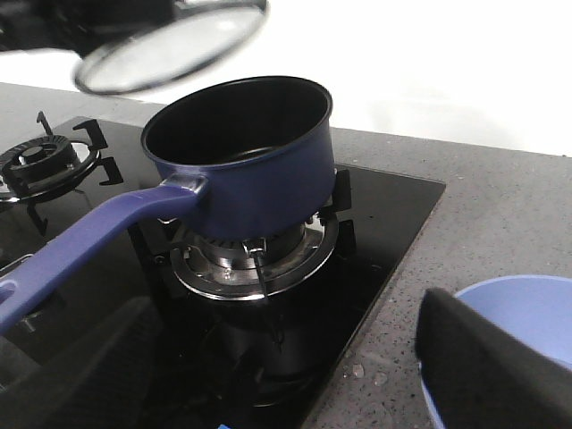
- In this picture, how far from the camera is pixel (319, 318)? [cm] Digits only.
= 37.2
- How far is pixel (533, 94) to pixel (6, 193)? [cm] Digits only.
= 69.3
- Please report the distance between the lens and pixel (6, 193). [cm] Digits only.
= 62.4
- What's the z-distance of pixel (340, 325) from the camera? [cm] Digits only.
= 36.2
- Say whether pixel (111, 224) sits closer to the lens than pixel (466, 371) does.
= no
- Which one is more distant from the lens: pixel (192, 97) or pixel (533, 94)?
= pixel (533, 94)
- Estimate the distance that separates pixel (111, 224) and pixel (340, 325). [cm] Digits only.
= 19.8
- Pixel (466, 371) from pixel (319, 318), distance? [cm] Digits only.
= 29.0
